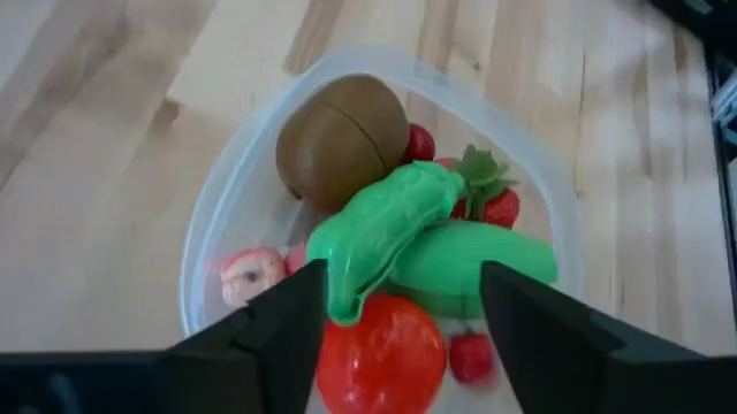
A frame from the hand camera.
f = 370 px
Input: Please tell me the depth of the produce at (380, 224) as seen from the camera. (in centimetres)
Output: That's 13 cm.
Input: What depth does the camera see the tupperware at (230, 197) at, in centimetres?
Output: Around 17 cm.
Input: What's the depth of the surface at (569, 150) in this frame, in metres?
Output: The depth is 0.27 m.
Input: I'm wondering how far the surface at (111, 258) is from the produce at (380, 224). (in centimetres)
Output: Around 11 cm, point to point.
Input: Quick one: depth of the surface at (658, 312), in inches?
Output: Somewhere near 11 in.
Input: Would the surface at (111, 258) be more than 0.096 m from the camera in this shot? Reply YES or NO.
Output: YES.
